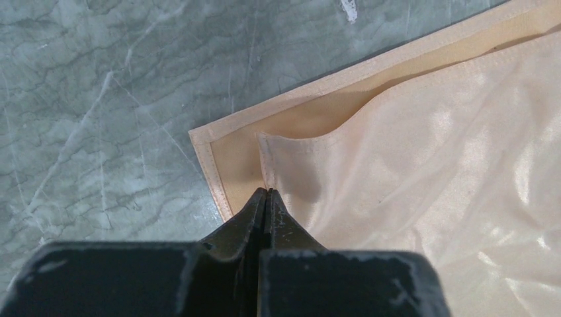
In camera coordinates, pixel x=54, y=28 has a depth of 5.0 inches.
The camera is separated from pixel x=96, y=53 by 5.2 inches.
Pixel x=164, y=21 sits 5.1 inches from the camera.
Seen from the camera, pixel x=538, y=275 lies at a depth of 8.4 inches.
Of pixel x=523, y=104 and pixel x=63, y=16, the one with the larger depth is pixel x=523, y=104.
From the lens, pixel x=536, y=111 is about 6.5 inches away.
